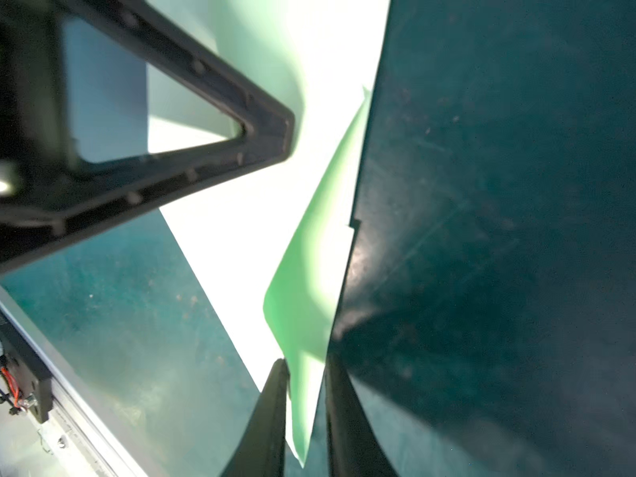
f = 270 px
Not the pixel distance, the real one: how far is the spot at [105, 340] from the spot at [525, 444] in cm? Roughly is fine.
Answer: around 23 cm
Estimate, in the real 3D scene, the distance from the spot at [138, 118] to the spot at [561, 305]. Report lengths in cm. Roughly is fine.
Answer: around 17 cm
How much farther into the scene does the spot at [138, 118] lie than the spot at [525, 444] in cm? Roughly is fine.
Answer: around 3 cm
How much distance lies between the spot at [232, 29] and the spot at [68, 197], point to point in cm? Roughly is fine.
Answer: around 7 cm
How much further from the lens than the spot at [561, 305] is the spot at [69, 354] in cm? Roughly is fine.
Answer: around 15 cm
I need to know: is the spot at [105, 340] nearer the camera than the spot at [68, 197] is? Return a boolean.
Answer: false
